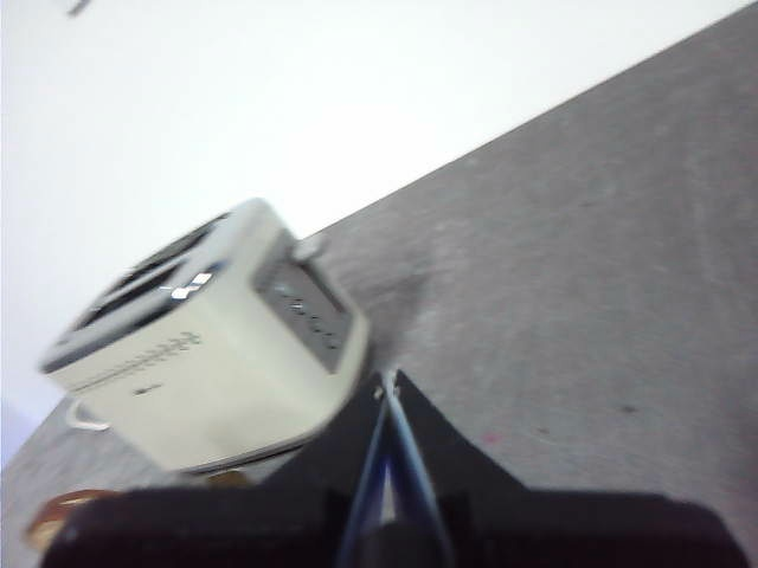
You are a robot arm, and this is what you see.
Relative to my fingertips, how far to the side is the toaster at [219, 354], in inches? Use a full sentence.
The horizontal offset in the image from the tool tip to the toaster at [219, 354] is 5.0 inches left.
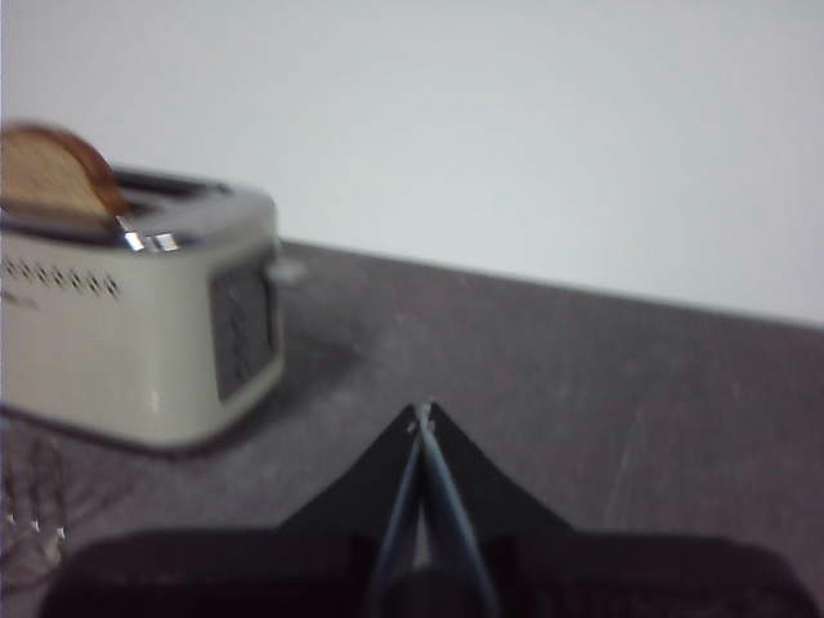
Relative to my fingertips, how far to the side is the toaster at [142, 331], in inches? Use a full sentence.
The horizontal offset in the image from the tool tip to the toaster at [142, 331] is 7.2 inches left.
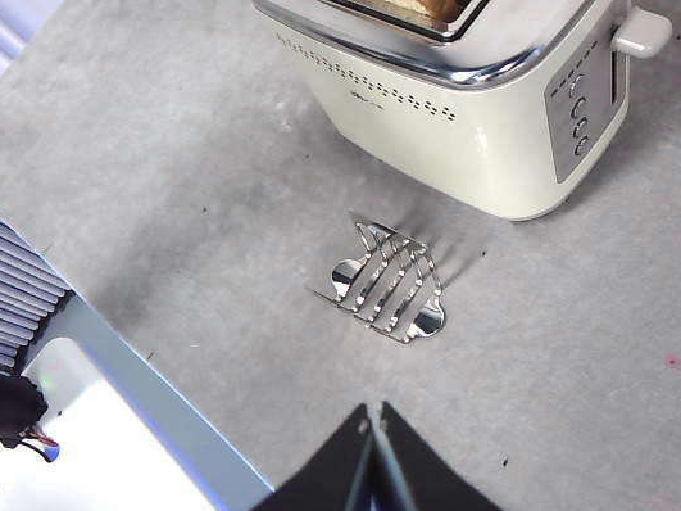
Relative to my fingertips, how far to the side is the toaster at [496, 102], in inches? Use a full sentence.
The horizontal offset in the image from the tool tip to the toaster at [496, 102] is 2.7 inches right.
